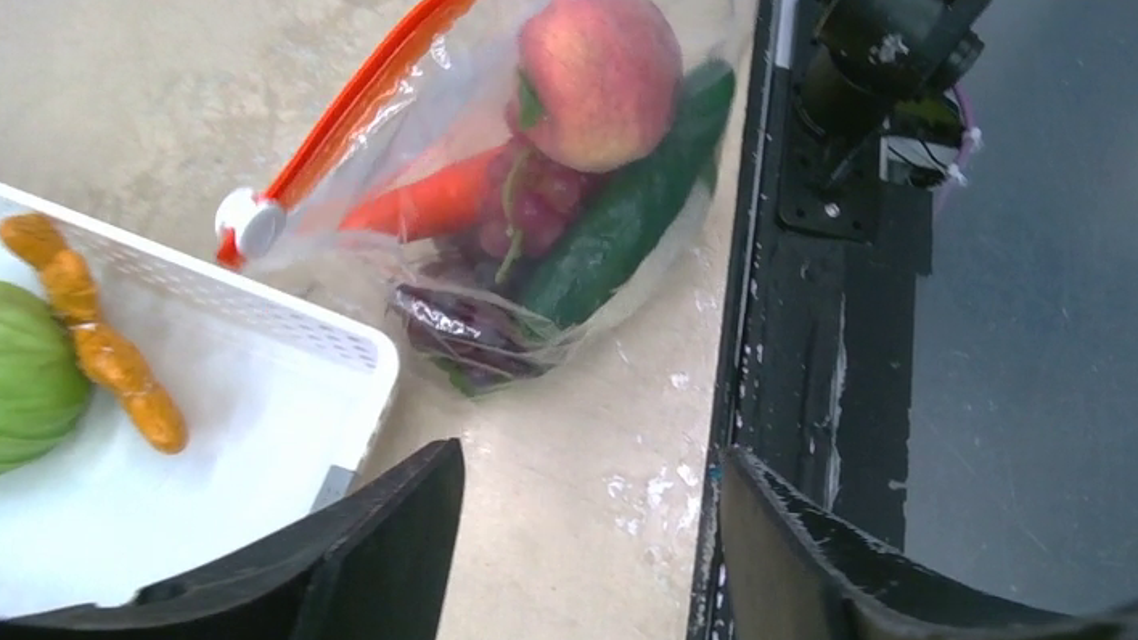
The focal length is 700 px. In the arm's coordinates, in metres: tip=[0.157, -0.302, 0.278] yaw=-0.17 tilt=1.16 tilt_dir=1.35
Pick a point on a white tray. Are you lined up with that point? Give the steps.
White tray: at (111, 515)
Where the gripper would land if it went straight down: (562, 527)
Offset right in the picture ~ -0.240 m
Offset up in the picture ~ 0.002 m
Picture right, in the arm's axes = (cos(yaw), sin(yaw)) = (cos(-0.17), sin(-0.17)) = (0.986, -0.169)
Picture up, in the arm's axes = (-sin(yaw), cos(yaw)) = (0.169, 0.986)
Move = offset right * picture right + offset up * picture up = -0.240 * (0.986, -0.169) + 0.002 * (0.169, 0.986) = (-0.236, 0.043) m
Goal = tip + move = (0.157, -0.302) + (-0.236, 0.043) = (-0.079, -0.259) m
Length of the move = sqrt((-0.236)**2 + 0.043**2) = 0.240 m
Lined up (within 0.02 m)? 0.240 >= 0.02, so no
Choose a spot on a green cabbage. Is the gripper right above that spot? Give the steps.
Green cabbage: at (12, 386)
Where the gripper would land if it went straight down: (562, 527)
Offset right in the picture ~ -0.253 m
Offset up in the picture ~ 0.054 m
Picture right, in the arm's axes = (cos(yaw), sin(yaw)) = (cos(-0.17), sin(-0.17)) = (0.986, -0.169)
Picture up, in the arm's axes = (-sin(yaw), cos(yaw)) = (0.169, 0.986)
Move = offset right * picture right + offset up * picture up = -0.253 * (0.986, -0.169) + 0.054 * (0.169, 0.986) = (-0.240, 0.096) m
Goal = tip + move = (0.157, -0.302) + (-0.240, 0.096) = (-0.083, -0.206) m
Length of the move = sqrt((-0.240)**2 + 0.096**2) = 0.258 m
Lined up (within 0.02 m)? 0.258 >= 0.02, so no
